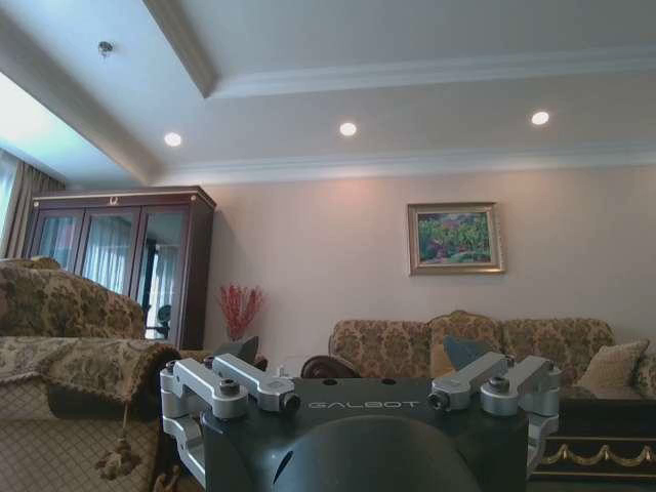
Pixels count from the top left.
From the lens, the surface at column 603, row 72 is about 2.70 m away.
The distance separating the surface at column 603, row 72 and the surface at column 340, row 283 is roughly 2.42 m.
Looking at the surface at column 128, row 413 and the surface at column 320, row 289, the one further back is the surface at column 320, row 289.
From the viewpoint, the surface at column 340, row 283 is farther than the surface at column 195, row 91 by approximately 0.58 m.
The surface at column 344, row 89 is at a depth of 2.88 m.
